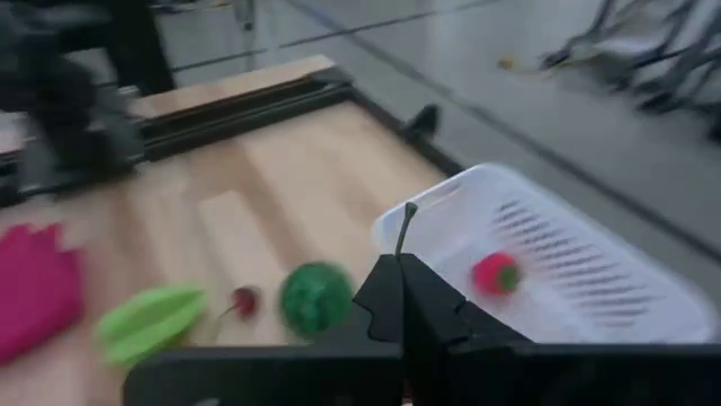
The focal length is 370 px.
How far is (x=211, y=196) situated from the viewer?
423 millimetres

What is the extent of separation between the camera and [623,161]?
70.27 inches

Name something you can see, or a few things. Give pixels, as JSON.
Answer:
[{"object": "small stem", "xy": [403, 229]}]

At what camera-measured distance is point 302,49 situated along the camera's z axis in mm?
2691

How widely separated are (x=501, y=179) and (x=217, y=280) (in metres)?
0.28

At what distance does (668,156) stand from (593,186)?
0.55 m

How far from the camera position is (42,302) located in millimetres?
288

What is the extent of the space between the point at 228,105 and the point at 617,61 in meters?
3.04

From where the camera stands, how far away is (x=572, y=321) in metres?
0.32

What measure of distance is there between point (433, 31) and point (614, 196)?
2078 millimetres

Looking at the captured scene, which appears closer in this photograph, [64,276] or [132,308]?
[132,308]

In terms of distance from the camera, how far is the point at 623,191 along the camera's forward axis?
1.63m

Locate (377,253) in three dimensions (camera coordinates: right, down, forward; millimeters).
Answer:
(15, 48, 370)

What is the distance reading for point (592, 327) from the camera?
1.021ft

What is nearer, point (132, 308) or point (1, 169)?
point (132, 308)

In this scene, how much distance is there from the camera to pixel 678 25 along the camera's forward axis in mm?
2407

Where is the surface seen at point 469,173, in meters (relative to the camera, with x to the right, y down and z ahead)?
(0.096, -0.029, 0.332)
